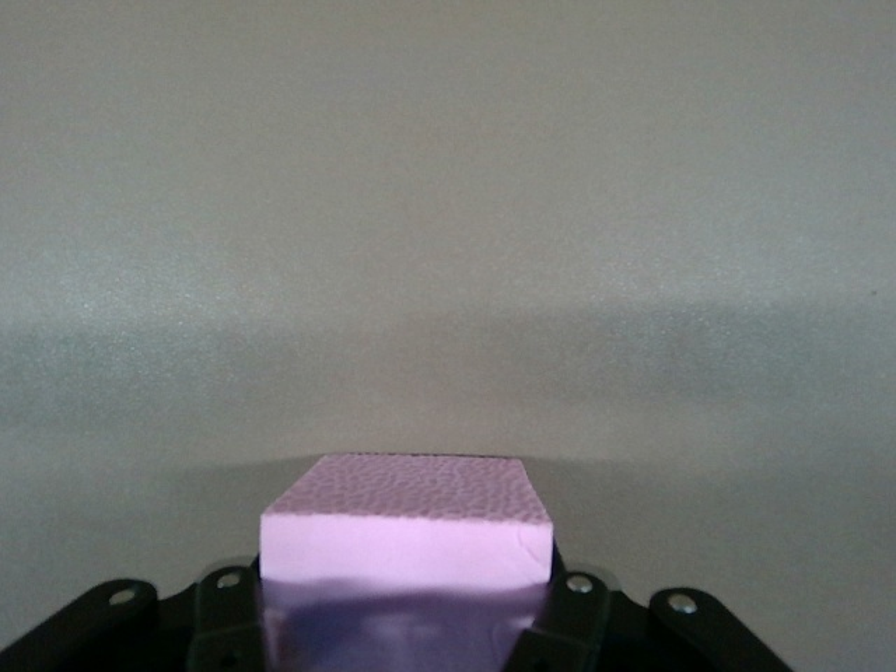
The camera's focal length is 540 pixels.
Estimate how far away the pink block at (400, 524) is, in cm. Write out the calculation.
Actual span ~ 6.0 cm
Edge pixels: (261, 524), (552, 524)
Span in the image = 552 - 261 = 291 px
Depth = focal length * actual span / span in the image = 540 * 6.0 / 291 = 11.1 cm
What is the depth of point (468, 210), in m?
0.17
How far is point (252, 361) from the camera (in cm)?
16.5
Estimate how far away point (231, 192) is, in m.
0.16
